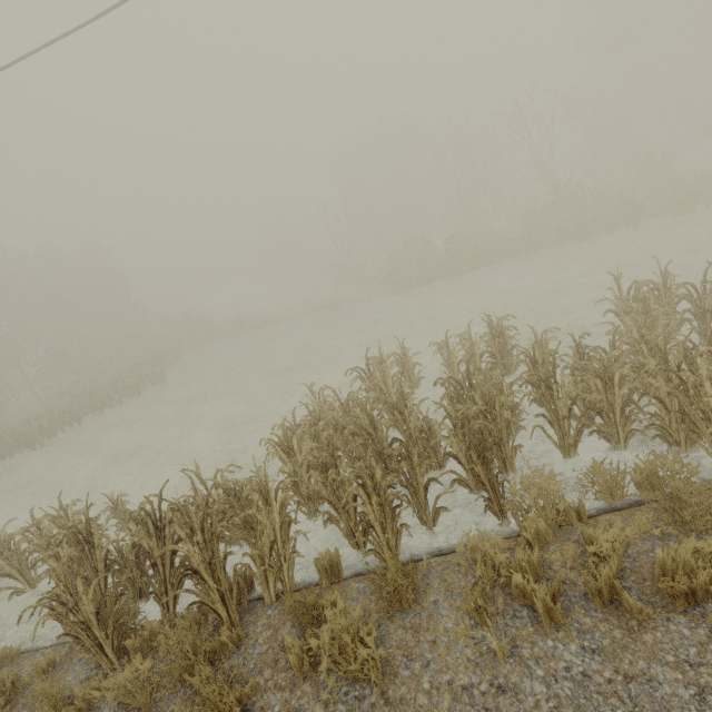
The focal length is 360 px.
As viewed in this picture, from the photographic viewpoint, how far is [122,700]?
379 cm

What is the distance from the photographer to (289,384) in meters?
15.9

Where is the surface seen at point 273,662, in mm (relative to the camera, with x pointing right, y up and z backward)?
(-913, -3376, -3922)

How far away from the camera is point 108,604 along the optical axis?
17.1 ft

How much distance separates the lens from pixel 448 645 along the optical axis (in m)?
3.46

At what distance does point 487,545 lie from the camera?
12.5 feet

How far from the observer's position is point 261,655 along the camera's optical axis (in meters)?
4.04

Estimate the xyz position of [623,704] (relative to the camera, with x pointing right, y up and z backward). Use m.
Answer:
(2.03, -2.65, -2.70)

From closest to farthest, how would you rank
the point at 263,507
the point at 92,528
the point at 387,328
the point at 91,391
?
the point at 263,507 < the point at 92,528 < the point at 387,328 < the point at 91,391

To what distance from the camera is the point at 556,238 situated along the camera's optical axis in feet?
76.4

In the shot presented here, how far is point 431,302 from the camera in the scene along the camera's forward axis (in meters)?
21.5

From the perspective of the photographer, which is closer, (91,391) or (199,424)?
(199,424)

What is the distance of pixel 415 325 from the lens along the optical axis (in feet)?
58.2

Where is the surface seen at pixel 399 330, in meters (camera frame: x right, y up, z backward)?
(2.19, 1.25, -17.78)

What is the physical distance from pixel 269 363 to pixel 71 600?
17.1 m

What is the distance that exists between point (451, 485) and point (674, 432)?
2998 mm

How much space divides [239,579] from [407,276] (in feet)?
88.6

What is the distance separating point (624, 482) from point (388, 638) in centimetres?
350

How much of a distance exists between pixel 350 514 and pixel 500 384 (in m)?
3.41

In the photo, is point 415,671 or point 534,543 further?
point 534,543

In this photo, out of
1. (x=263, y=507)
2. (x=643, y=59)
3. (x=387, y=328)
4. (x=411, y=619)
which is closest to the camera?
(x=411, y=619)
